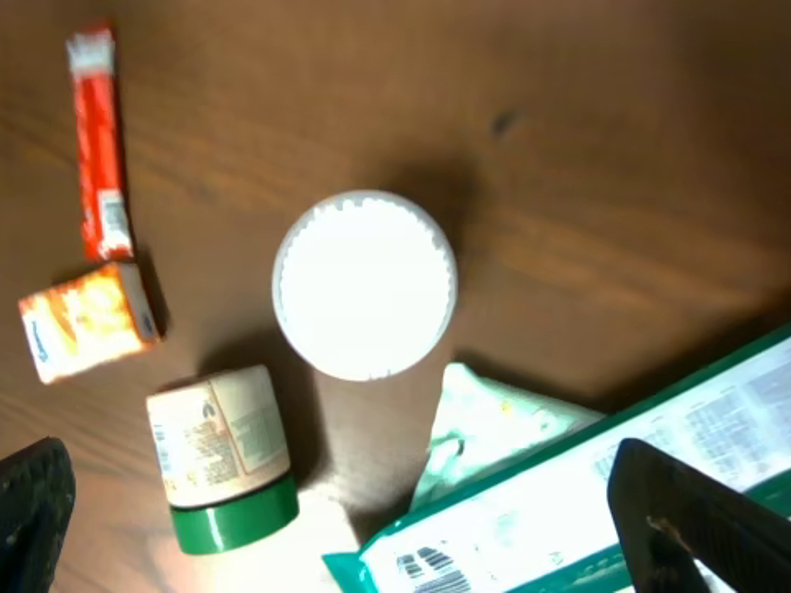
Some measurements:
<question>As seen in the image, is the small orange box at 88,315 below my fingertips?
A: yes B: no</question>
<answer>B</answer>
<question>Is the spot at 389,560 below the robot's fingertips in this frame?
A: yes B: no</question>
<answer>A</answer>
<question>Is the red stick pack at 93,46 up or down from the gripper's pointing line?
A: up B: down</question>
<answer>A</answer>
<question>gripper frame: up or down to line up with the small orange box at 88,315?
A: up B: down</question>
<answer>B</answer>
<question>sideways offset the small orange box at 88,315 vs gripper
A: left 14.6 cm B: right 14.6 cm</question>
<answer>A</answer>
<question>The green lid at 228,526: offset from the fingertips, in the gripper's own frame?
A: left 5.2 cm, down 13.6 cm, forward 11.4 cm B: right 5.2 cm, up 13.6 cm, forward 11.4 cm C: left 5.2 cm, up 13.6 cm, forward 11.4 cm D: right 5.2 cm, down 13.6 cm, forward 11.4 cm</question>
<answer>A</answer>
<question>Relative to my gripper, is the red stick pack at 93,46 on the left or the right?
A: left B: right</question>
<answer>A</answer>
